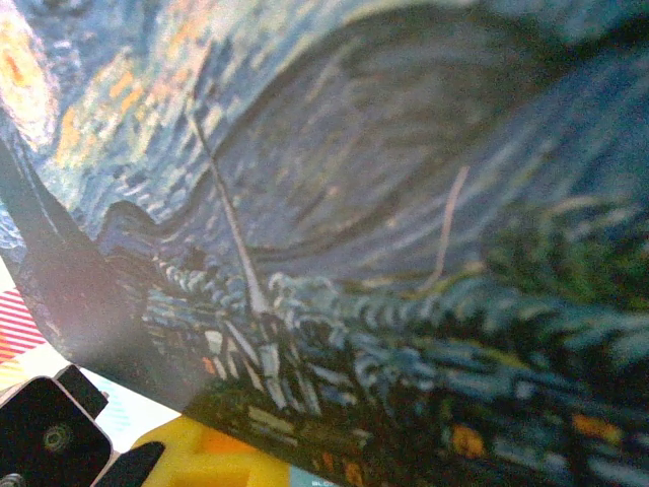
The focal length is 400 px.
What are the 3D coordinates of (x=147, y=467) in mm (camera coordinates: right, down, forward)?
(-24, 31, 56)

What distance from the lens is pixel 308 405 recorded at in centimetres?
5.1

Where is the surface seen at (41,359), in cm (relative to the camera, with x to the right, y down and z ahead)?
(-38.5, 15.8, 54.4)

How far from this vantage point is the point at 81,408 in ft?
0.458

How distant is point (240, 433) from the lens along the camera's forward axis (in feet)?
0.197

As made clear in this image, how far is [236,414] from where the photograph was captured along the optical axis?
6.0 cm

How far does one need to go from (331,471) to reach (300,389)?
0.011m

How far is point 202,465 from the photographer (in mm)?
57

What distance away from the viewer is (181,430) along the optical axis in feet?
0.215

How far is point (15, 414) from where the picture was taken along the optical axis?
0.405 feet

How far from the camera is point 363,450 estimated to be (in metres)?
0.049

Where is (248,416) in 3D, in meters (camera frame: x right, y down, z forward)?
(-0.011, 0.025, 0.059)

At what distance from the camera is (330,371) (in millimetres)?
48
